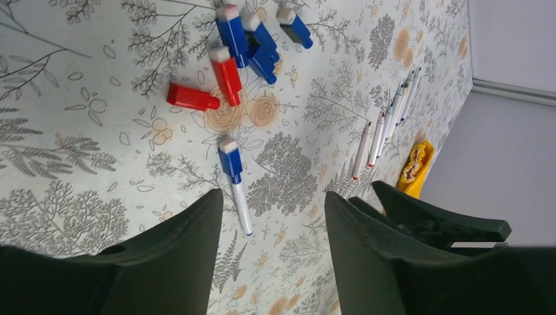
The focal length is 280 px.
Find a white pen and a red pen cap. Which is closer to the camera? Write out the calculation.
White pen: at (364, 147), depth ≈ 39.8 cm
Red pen cap: at (188, 98), depth ≈ 17.7 cm
Comparison: 17.7 < 39.8
Answer: red pen cap
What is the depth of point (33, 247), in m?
0.156
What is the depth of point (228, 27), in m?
0.178
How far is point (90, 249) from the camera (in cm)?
18.0
